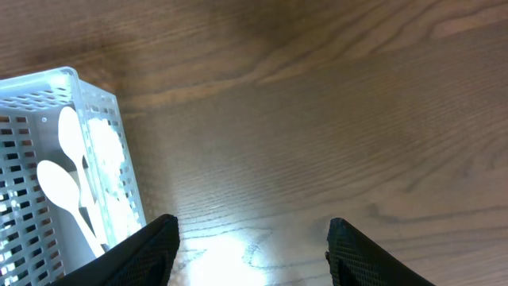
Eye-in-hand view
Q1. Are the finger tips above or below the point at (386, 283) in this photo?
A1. above

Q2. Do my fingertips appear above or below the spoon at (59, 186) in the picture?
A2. below

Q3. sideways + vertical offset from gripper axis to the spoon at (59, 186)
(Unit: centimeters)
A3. left by 22.3 cm / down by 9.7 cm

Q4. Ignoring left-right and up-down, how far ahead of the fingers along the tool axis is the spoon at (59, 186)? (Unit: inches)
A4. around 6.8 in

